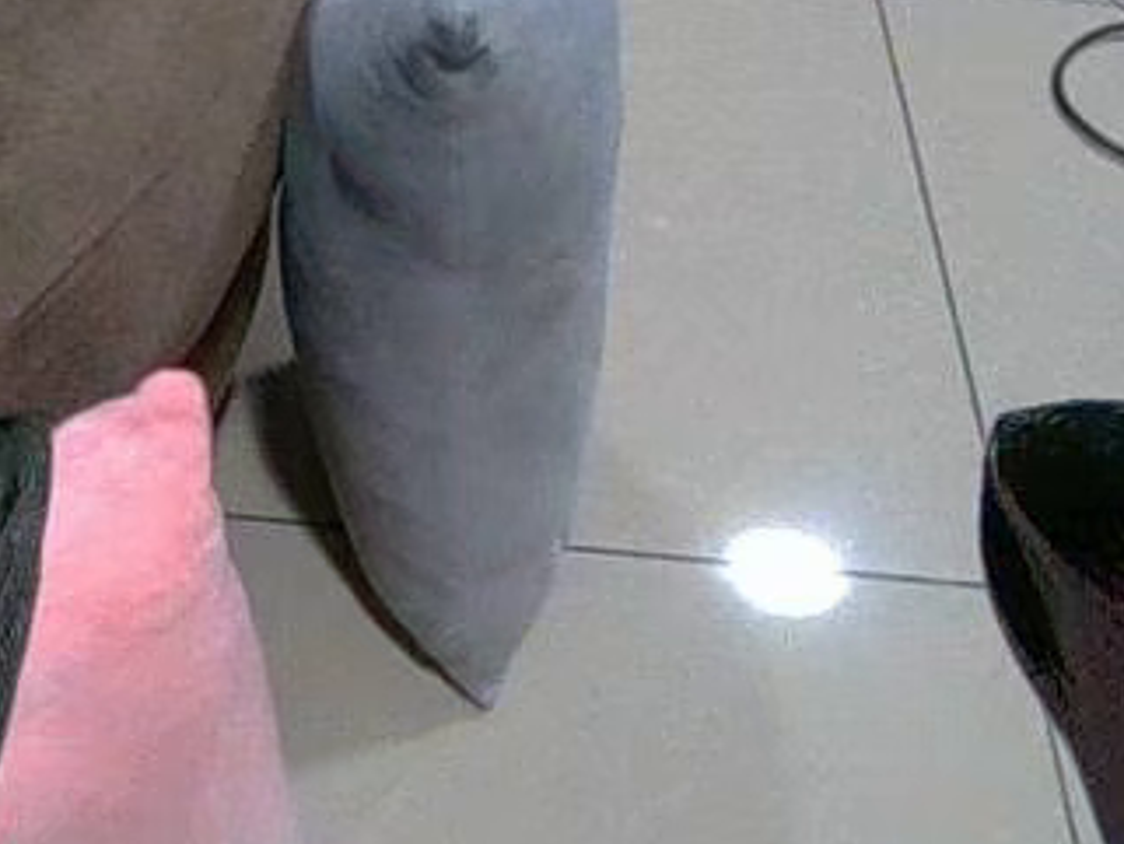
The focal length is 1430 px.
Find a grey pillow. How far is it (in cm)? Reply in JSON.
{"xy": [449, 201], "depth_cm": 53.9}
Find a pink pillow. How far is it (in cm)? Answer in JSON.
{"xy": [113, 796], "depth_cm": 40.8}
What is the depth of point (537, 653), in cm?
76.1
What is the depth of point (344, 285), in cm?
59.3
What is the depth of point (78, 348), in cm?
49.6
